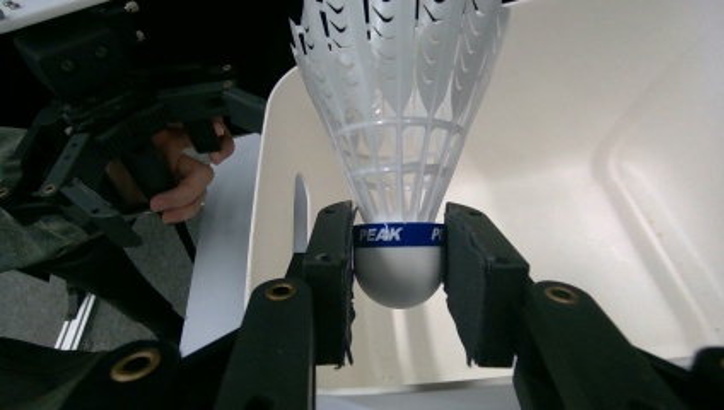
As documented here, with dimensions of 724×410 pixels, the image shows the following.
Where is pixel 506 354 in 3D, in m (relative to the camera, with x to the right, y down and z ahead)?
(0.030, 0.031, 0.075)

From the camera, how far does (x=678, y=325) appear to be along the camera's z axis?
23.2cm

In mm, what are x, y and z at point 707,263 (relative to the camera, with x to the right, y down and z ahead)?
(225, 38, 240)

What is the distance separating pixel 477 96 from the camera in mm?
90

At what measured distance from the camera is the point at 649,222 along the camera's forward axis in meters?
0.27

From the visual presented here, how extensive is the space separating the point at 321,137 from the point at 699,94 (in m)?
0.24

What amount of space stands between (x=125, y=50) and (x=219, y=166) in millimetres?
189

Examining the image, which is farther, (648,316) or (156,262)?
(156,262)

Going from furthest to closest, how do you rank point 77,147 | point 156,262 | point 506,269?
point 156,262 > point 77,147 > point 506,269

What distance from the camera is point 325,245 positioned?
3.14 inches

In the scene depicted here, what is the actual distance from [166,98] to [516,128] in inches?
9.55

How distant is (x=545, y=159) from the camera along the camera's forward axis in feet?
1.00

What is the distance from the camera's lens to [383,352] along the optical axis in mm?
262

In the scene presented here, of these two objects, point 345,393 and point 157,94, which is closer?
point 345,393

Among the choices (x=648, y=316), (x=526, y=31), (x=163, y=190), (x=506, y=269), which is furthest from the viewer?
(x=163, y=190)

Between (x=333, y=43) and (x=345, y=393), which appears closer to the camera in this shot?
(x=333, y=43)

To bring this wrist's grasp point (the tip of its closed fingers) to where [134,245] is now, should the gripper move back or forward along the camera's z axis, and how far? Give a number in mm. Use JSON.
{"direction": "forward", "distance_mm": 66}

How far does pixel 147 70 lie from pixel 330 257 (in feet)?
0.76

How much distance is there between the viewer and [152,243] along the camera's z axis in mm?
1271

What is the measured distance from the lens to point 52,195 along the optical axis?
170 mm

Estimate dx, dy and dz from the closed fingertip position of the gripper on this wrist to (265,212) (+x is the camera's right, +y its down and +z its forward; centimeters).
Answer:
(-5.2, -0.3, 5.6)

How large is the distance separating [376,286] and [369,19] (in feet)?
0.20

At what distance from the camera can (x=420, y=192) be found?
90mm

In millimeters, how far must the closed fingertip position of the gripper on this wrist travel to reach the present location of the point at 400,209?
23

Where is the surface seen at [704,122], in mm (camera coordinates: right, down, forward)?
(215, -52, 232)

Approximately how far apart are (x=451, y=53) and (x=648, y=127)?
26.2cm

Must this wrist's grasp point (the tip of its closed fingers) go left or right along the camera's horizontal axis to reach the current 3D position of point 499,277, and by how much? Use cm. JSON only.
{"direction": "right", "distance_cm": 1.7}
